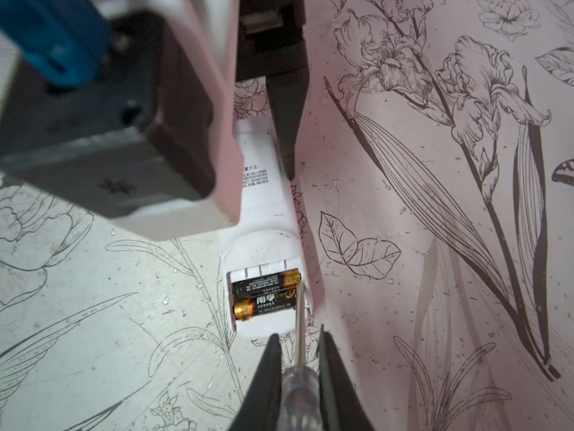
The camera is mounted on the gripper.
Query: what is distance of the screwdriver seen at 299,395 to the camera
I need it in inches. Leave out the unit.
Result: 2.7
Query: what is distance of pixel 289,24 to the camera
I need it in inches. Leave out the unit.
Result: 4.0
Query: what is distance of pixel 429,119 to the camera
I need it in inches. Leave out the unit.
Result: 8.1
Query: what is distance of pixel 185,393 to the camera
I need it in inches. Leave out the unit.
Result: 6.3
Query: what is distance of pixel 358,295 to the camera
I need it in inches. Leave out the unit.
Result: 6.8
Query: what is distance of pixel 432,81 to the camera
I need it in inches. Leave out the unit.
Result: 8.5
